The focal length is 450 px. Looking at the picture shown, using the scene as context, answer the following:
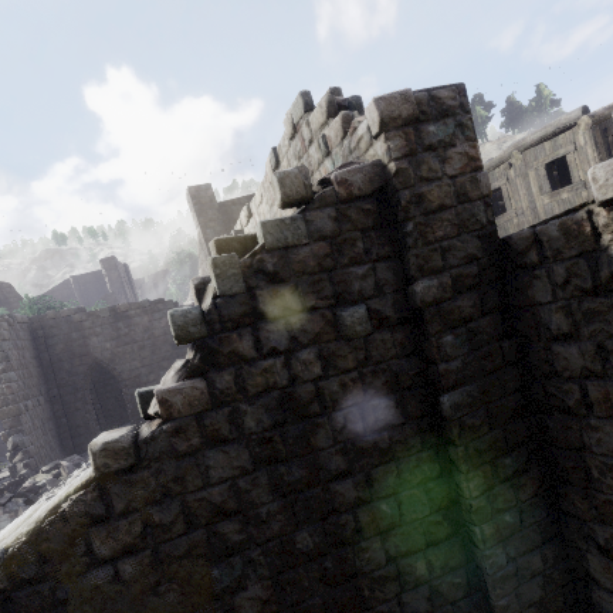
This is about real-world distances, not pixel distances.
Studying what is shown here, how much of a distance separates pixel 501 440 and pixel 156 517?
4.28 meters

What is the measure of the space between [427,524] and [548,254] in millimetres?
3654

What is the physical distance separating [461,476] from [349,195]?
3794 millimetres

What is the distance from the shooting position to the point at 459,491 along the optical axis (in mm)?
5689

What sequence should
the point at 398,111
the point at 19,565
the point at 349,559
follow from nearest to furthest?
the point at 19,565, the point at 349,559, the point at 398,111

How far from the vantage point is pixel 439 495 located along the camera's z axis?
18.6ft

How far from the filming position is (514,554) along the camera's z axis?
5553 mm

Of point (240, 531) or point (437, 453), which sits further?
point (437, 453)

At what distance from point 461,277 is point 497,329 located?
84 cm

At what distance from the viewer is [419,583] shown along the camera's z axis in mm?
5468

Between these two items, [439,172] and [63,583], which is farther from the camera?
[439,172]

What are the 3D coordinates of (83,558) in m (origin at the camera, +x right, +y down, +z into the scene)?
(-2.30, 2.60, 4.51)

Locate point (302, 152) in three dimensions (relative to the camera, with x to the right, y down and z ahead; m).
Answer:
(-0.05, -2.81, 8.76)

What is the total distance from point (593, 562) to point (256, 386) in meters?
4.94

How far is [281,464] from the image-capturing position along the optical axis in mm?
5191

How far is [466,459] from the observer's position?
550cm

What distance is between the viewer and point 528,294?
5.62 metres

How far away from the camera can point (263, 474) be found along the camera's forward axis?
16.8 ft

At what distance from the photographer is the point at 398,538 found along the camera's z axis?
546 centimetres

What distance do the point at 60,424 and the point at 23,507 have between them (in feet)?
36.7

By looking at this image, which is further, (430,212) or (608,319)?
(430,212)

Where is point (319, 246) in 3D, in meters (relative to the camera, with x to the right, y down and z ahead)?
(0.17, -0.71, 5.59)

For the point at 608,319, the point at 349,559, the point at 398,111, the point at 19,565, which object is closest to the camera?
the point at 19,565
